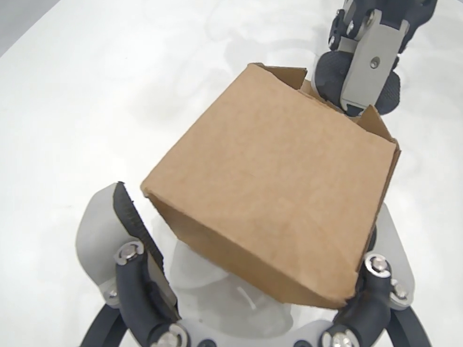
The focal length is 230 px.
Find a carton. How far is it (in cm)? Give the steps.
Position in the image: (273, 185)
Edge pixels: (192, 126), (371, 230)
Size in the image = √((371 − 192)² + (230 − 126)²) = 207 px
Actual size ≈ 9.4 cm
Depth = focal length × actual size / size in the image = 230 × 9.4 / 207 = 10.4 cm
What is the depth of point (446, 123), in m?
0.243
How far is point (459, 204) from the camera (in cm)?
20.0
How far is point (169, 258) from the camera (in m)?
0.142
